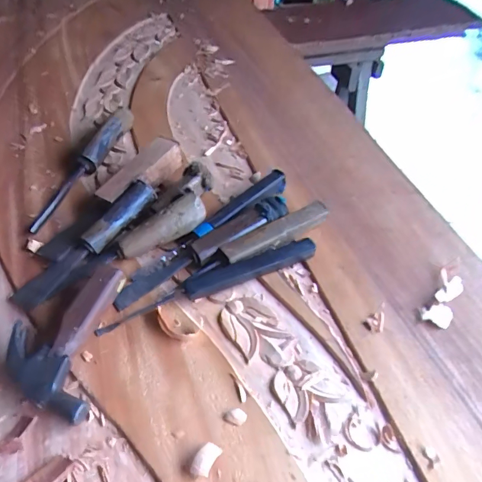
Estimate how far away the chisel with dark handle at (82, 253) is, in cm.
47.2
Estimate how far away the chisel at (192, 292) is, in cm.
43.9
